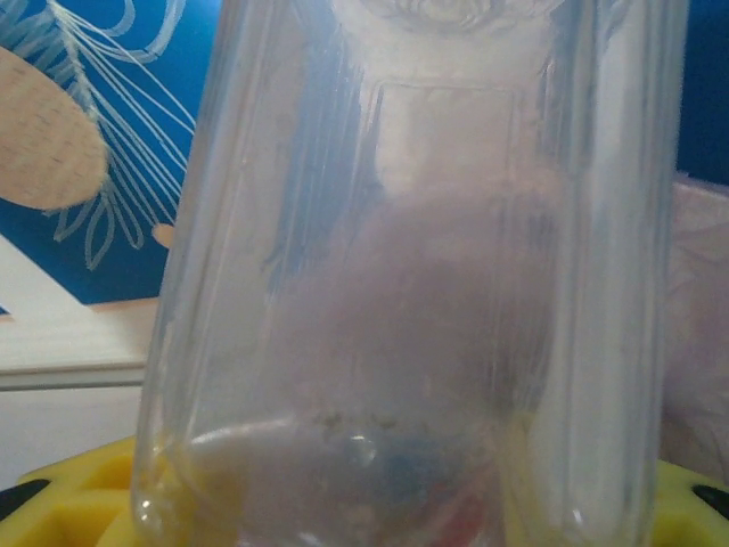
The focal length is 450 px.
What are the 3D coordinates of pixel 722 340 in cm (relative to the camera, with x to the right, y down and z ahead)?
(18.9, 3.5, 23.2)

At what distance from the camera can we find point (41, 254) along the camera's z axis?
1.601 ft

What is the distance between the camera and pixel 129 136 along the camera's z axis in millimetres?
359

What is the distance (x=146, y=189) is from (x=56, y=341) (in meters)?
0.38

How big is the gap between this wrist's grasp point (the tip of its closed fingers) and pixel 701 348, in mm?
243

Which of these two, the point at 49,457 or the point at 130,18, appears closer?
the point at 130,18

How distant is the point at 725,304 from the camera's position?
0.22 m

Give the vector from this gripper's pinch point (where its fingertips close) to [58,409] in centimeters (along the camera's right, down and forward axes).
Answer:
(-43.0, 15.9, 53.2)

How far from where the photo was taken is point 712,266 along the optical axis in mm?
215

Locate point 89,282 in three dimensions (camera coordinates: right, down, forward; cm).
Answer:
(-31.8, 1.0, 51.8)

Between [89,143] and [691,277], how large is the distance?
43.4cm

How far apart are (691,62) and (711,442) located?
0.23 meters

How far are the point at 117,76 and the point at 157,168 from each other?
0.262 feet

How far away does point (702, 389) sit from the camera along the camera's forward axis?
25.9 cm

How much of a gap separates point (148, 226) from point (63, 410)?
1.215ft

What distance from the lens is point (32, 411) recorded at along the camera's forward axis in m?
0.64

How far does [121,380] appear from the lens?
2.100 ft

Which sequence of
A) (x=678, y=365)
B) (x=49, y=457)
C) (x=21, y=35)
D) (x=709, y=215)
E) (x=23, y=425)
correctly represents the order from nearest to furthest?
(x=709, y=215) < (x=678, y=365) < (x=21, y=35) < (x=49, y=457) < (x=23, y=425)

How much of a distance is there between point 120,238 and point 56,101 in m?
0.15

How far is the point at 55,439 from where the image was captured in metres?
0.59

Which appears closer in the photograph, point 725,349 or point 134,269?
point 725,349

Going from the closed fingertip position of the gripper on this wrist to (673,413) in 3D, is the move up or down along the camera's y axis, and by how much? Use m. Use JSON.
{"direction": "down", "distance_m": 0.058}

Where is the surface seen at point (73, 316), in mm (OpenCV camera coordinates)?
(-376, 56, 578)

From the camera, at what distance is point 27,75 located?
0.33m

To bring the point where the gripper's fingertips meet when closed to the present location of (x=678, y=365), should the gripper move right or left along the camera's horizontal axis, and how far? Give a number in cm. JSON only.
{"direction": "right", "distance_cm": 19.0}

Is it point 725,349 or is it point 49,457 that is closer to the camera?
point 725,349

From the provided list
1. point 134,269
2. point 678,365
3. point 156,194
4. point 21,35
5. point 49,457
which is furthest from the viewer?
point 49,457
